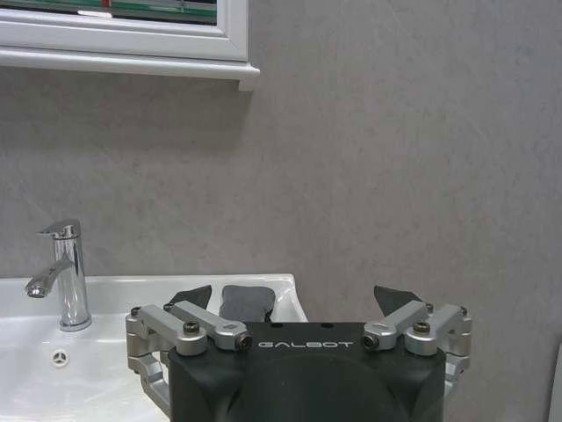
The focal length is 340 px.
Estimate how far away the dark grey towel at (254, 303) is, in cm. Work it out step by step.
True size ≈ 9.1 cm
Opposite edges: (223, 303), (273, 304)
Apparent size = √((273 − 223)² + (304 − 303)²) = 50 px
Depth = focal length × true size / apparent size = 340 × 9.1 / 50 = 61.9 cm
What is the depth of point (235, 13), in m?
0.528
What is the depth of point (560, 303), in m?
0.827
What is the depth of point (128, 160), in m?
0.643
